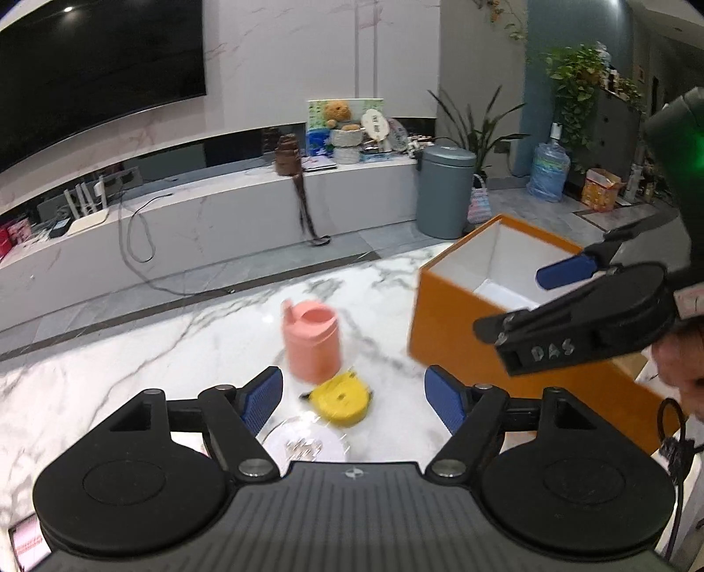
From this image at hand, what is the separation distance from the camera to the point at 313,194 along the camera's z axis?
4.299 feet

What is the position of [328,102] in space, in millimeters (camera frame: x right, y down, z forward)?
(-110, -861, 1297)

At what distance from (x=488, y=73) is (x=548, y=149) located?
2.330 ft

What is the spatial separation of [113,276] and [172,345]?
1.06m

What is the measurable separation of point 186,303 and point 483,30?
2.09 metres

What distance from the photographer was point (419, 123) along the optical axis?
158.0 cm

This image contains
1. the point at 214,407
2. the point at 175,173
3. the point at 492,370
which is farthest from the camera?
the point at 175,173

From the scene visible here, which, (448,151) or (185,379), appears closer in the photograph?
(185,379)

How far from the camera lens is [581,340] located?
11.1cm

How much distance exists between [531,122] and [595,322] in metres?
2.42

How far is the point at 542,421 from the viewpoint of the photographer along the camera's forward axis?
7.1 cm

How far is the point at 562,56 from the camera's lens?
144.9 cm

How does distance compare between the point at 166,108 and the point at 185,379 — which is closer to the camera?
the point at 185,379

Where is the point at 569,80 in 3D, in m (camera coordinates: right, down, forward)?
(1.540, -1.520, 1.575)

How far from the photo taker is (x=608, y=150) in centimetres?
186.1

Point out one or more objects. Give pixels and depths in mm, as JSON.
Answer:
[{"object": "pink holder", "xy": [313, 346], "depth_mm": 299}, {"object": "yellow tape measure", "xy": [343, 403], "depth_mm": 292}, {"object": "round white-lidded tin", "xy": [306, 445], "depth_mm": 247}, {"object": "marble table", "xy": [132, 352], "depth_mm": 358}, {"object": "grey bin", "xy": [445, 194], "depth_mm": 1326}, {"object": "orange box", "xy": [453, 321], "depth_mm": 291}]

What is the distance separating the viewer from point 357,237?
1.45 metres

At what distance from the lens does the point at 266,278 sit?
120.6cm
